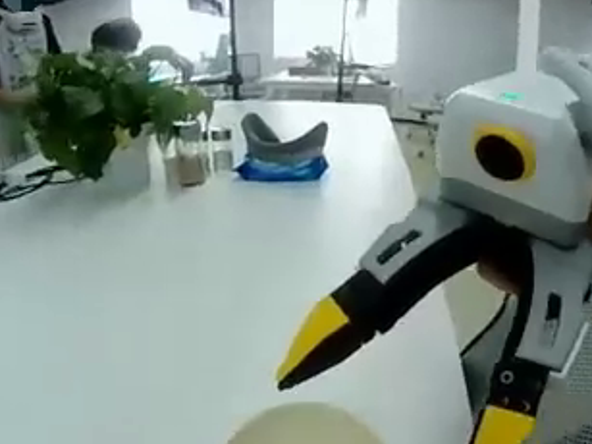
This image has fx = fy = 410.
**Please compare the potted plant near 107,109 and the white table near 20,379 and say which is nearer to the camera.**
the white table

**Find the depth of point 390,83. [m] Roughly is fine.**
3.30 m

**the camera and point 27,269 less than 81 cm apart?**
yes

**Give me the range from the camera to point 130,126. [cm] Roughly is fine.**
71 cm

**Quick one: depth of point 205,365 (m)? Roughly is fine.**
0.34 m

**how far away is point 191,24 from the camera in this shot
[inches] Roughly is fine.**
199 in

